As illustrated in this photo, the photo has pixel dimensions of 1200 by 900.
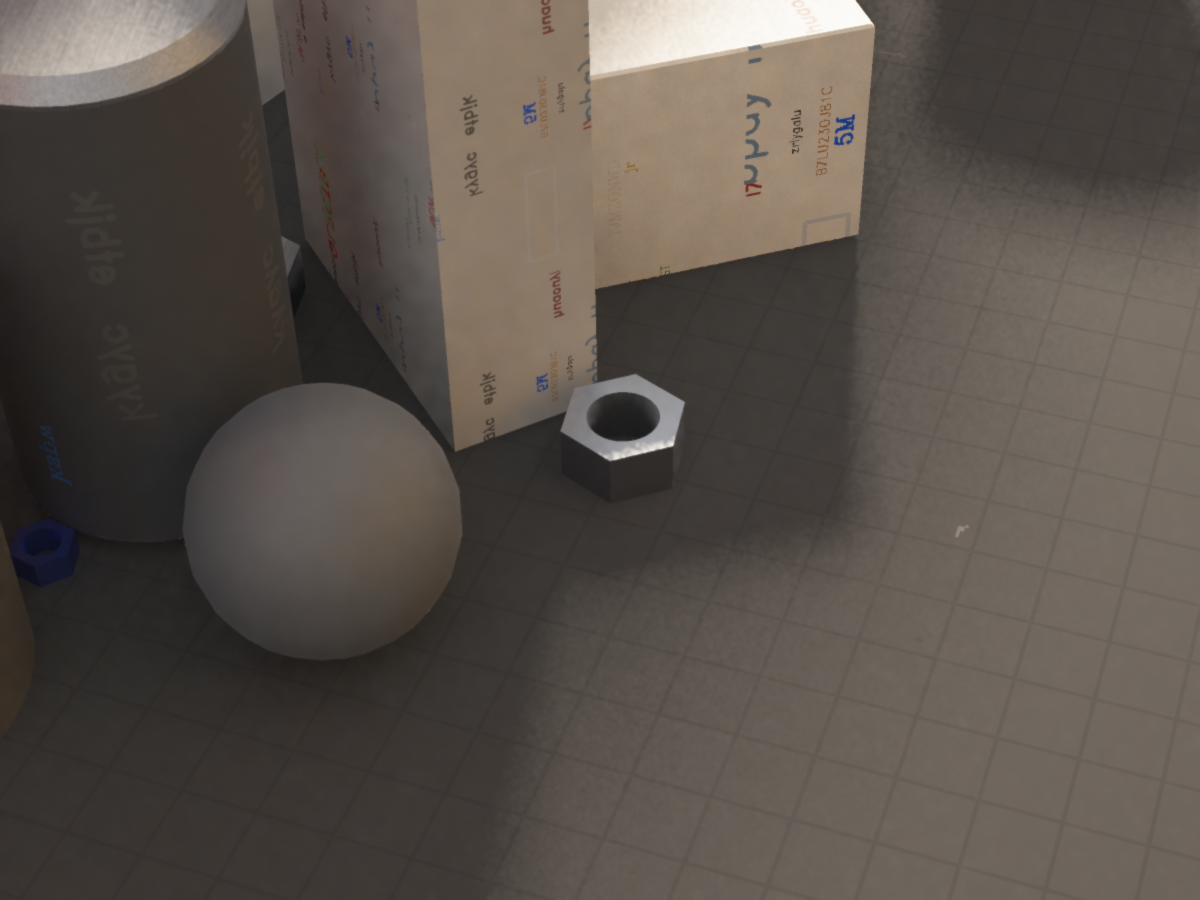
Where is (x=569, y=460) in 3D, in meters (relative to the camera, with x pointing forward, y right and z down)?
(0.488, -0.007, 0.002)

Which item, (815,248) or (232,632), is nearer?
(232,632)

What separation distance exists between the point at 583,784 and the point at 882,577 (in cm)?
8.5

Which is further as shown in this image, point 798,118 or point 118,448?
point 798,118

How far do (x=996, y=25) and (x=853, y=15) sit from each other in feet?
0.42

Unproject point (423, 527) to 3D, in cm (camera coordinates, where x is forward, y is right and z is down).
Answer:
(42.6, -3.5, 1.5)

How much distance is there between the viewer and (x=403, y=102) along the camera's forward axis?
446 millimetres

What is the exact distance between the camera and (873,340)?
0.53m

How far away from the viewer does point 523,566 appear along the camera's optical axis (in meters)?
0.47

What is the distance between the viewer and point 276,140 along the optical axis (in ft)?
1.94

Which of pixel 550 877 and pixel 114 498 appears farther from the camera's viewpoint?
pixel 114 498

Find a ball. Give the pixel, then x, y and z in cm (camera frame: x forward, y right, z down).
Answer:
[322,521], at (41.5, -5.3, 1.4)

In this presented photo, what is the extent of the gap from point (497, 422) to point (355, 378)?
0.04m

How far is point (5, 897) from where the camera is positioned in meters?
0.41

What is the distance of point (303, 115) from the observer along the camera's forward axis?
0.52 meters

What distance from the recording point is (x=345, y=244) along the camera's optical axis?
52.5cm

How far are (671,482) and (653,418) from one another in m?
0.02

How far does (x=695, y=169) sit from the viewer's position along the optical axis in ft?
1.73
